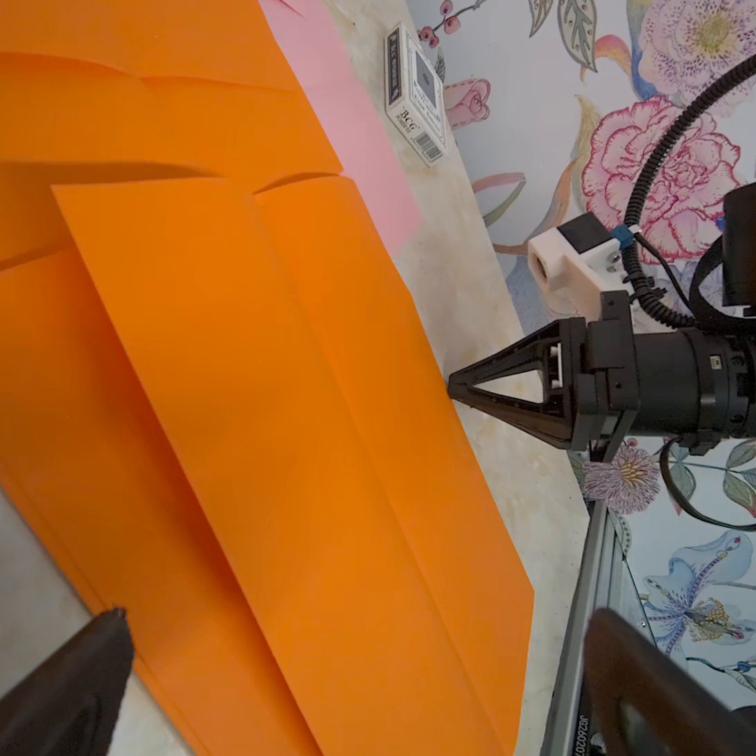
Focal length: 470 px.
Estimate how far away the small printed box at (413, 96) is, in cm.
36.6
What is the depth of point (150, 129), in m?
0.170
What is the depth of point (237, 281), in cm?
17.3
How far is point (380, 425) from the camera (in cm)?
23.7
